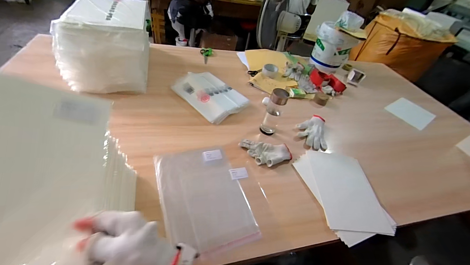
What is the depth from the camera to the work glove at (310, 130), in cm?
84.2
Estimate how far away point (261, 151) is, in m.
0.70
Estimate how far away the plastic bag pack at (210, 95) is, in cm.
90.1
